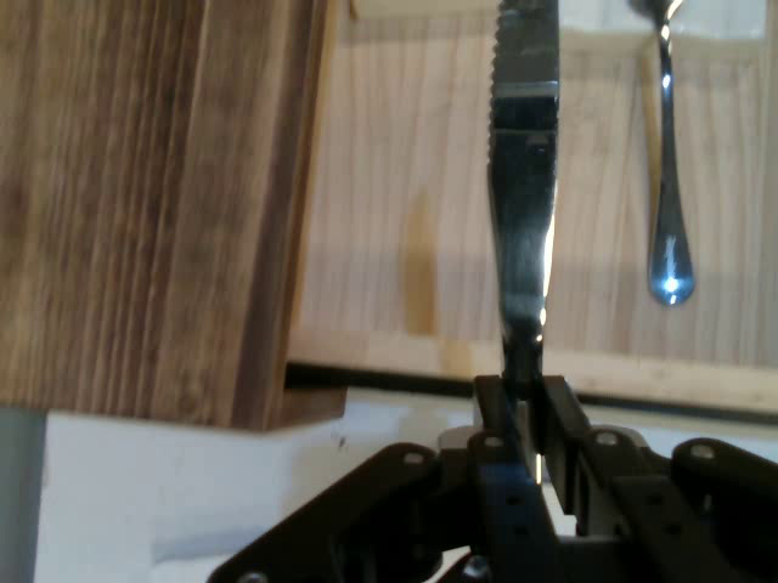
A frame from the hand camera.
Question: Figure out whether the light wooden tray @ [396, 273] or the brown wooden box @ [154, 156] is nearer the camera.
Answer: The brown wooden box

